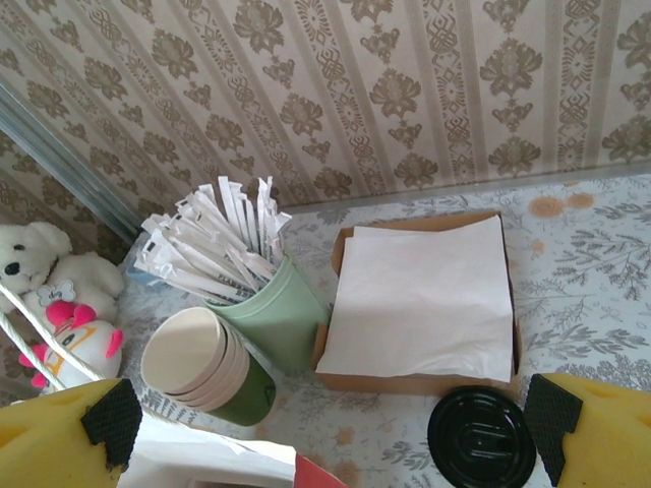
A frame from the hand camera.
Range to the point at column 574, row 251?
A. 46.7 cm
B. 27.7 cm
A
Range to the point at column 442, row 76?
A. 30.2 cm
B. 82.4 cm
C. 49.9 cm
C
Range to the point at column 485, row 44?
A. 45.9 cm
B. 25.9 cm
A
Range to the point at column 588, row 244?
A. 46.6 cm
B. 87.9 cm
A
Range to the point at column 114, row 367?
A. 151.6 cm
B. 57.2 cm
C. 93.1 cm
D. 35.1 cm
B
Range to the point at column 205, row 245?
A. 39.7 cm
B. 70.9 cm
A
